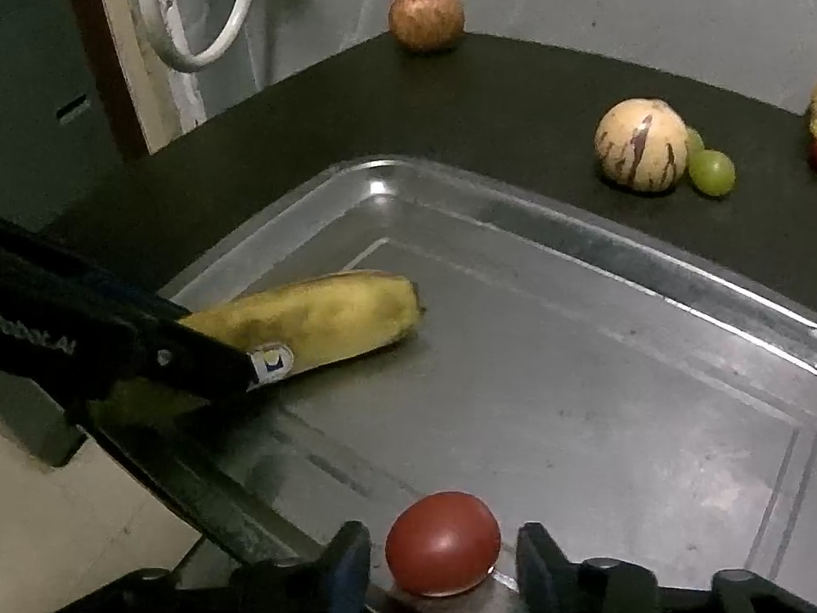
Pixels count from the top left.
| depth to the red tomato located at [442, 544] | 0.146 m |
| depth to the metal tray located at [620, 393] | 0.245 m |
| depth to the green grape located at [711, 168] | 0.327 m |
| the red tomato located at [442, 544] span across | 0.030 m |
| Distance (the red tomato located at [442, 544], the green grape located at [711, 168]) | 0.296 m |
